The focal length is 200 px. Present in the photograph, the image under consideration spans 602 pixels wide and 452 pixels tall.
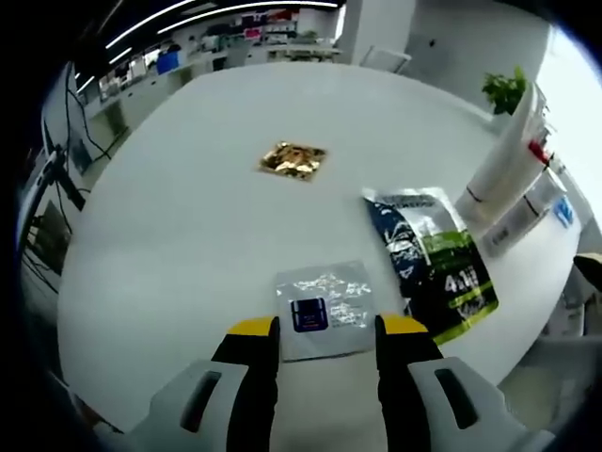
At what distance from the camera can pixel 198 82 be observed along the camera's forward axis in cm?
48.7

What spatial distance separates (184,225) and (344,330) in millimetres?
165

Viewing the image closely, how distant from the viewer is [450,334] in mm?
121

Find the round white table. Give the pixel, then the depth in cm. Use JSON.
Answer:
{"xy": [169, 217], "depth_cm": 15.9}

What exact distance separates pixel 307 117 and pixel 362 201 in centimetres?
19.5

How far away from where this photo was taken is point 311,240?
0.527 feet

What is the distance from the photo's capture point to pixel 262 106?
12.06 inches

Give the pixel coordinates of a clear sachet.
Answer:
[325, 299]

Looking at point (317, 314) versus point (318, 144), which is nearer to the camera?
point (317, 314)

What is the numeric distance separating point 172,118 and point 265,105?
0.23 m

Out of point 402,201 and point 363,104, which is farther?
point 363,104

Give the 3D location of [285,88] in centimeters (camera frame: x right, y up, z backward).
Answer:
(-8.4, 33.8, -37.8)

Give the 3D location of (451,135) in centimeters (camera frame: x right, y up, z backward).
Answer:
(29.6, 22.0, -34.2)

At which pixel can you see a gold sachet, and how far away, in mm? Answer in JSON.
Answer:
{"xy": [293, 159], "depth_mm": 217}

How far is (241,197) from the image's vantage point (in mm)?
180

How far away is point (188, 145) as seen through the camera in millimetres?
229

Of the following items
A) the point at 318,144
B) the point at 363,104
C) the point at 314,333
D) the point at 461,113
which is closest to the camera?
the point at 314,333

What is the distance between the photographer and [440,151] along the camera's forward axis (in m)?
0.28

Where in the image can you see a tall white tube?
(508, 141)

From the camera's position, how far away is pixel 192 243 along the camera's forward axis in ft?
0.48

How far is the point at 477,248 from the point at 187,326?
0.937 feet
